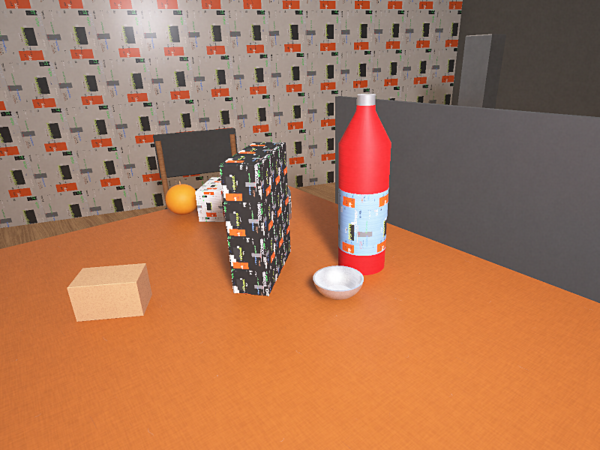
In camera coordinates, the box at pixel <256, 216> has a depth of 63 cm.
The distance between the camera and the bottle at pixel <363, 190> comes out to 68 cm.
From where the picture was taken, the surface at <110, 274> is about 64 cm away.
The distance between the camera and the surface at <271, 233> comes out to 68 cm.
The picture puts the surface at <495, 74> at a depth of 210 cm.
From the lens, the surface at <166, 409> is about 47 cm away.
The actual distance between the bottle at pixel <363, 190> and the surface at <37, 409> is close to 53 cm.
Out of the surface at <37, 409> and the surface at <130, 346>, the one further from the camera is the surface at <130, 346>.
